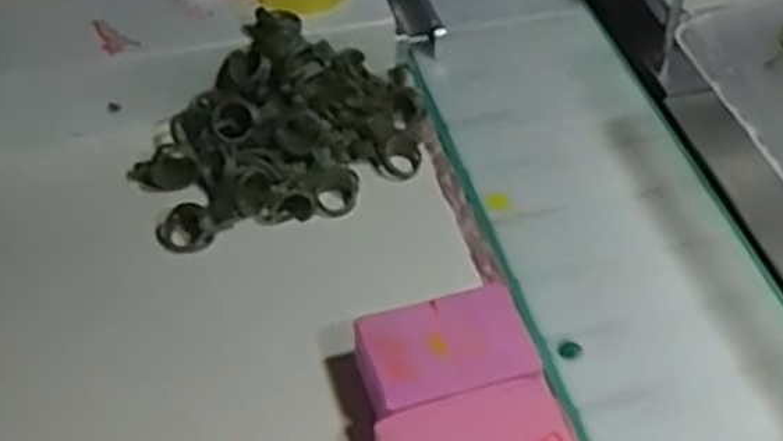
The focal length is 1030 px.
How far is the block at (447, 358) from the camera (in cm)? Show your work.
Edges: (359, 370), (525, 325)
Actual size ≈ 7.2 cm
Size in the image = sqrt((525 - 359)^2 + (370 - 325)^2) = 172 px
Depth = focal length * actual size / size in the image = 1030 * 7.2 / 172 = 43.1 cm
